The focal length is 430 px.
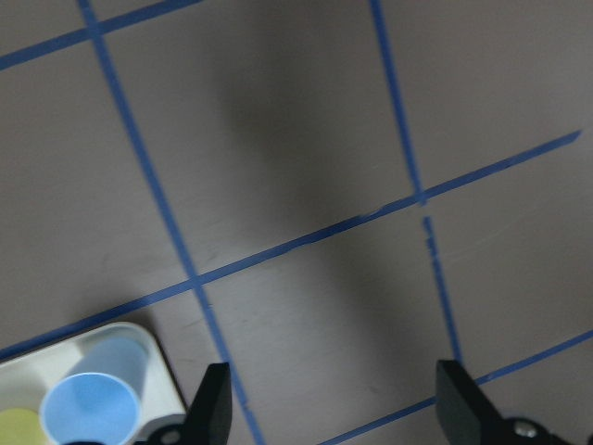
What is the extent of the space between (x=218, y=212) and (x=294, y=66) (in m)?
0.15

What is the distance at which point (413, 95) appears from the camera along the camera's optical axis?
0.42 meters

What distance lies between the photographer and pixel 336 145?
416 mm

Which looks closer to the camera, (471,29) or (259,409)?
(471,29)

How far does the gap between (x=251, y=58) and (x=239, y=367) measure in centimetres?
30.9

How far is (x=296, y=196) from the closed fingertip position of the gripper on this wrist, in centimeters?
27.4

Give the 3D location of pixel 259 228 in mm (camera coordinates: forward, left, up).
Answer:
(423, 40, -7)

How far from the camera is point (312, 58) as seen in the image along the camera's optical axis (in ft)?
1.29

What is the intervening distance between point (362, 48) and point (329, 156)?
0.10 meters

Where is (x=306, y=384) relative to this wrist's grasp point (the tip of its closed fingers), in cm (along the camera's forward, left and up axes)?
(31.0, 0.6, -12.0)

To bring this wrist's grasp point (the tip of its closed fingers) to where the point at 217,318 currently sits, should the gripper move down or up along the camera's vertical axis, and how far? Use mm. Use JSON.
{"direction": "down", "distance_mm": 40}

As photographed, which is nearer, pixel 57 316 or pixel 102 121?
pixel 102 121

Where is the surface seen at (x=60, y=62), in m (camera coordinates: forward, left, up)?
(0.363, 0.204, 0.136)

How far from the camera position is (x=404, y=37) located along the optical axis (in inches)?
15.87

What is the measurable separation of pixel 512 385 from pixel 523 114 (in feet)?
1.04

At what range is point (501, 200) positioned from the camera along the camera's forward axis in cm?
45.7

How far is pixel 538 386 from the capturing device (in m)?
0.52

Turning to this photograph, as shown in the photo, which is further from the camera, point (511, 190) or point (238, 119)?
point (511, 190)

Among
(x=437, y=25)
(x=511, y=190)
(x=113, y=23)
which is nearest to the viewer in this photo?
(x=113, y=23)

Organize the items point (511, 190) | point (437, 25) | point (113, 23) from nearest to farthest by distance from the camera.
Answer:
point (113, 23), point (437, 25), point (511, 190)

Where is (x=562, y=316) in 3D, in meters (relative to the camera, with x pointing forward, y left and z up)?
(0.504, -0.309, -0.112)

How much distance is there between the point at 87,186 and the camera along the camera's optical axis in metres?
0.39

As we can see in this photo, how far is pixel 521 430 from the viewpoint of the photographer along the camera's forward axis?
10.4 centimetres

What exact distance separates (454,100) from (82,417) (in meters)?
0.44

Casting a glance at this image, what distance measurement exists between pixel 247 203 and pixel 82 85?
0.18m

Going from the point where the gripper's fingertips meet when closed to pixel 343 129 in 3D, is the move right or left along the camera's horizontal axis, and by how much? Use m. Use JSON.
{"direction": "right", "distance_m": 0.029}

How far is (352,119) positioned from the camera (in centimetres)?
41.3
